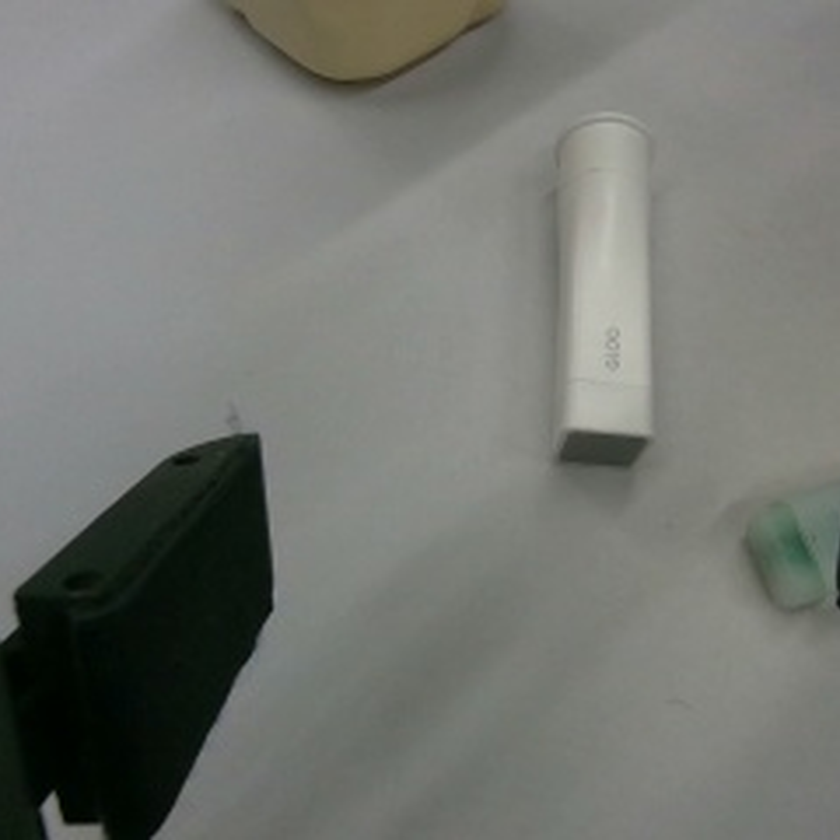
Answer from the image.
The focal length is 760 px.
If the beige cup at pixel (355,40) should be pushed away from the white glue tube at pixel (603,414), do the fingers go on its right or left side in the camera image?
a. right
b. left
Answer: a. right
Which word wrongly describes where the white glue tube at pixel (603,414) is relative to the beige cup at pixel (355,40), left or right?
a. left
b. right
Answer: a. left
